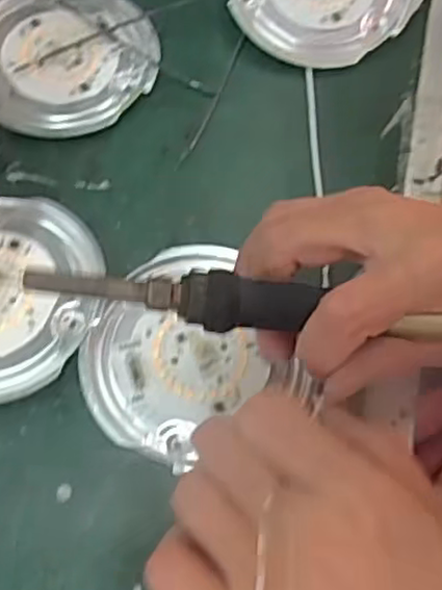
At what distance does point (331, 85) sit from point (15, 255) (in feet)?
0.65

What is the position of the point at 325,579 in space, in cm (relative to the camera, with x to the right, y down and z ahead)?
(2.9, 8.0, 20.2)

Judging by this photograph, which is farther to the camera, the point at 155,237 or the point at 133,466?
the point at 155,237

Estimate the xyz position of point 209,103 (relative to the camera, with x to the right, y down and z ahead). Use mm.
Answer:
(-7, -105, 389)

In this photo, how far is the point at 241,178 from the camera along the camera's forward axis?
0.38 m

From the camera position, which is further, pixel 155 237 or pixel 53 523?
pixel 155 237

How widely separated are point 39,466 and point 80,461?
0.02 metres

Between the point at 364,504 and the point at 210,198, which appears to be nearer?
the point at 364,504

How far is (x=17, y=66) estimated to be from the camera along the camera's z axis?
0.38 m

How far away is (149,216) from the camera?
35.7cm

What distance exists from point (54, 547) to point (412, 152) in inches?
10.36

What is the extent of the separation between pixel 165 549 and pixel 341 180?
0.748 feet

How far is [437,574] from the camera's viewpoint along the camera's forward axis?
8.27 inches

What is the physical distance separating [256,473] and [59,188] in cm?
20.2

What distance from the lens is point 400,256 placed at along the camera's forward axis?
0.25 m

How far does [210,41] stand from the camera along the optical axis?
0.40 meters

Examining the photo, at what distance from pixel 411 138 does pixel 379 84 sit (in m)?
0.04

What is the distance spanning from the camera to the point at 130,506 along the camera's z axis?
1.001 ft

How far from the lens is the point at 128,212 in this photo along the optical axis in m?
0.36

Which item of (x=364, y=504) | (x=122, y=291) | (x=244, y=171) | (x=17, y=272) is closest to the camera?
(x=364, y=504)

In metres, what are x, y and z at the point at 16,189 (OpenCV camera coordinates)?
(-0.106, -0.055, 0.360)

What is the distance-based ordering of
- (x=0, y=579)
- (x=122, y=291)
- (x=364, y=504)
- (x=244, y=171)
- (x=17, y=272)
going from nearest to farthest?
(x=364, y=504) → (x=122, y=291) → (x=0, y=579) → (x=17, y=272) → (x=244, y=171)

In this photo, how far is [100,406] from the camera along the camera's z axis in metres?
0.31
